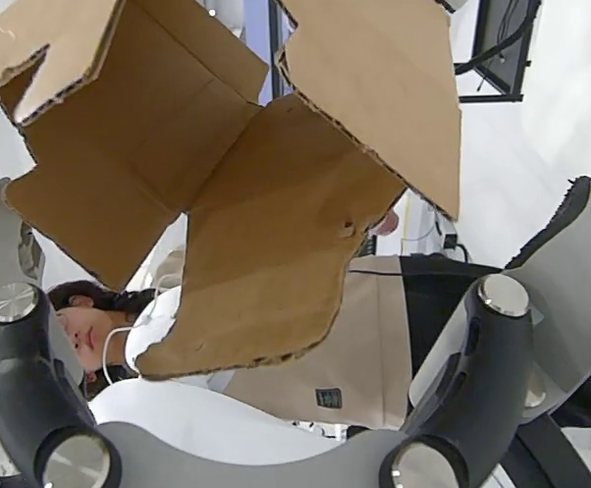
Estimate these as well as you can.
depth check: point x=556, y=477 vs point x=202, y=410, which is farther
Point x=202, y=410.
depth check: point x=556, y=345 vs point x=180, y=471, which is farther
Point x=556, y=345.
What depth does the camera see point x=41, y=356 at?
8.2 cm.
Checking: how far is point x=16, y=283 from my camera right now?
9.4 cm.
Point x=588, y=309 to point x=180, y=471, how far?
7.7 cm.
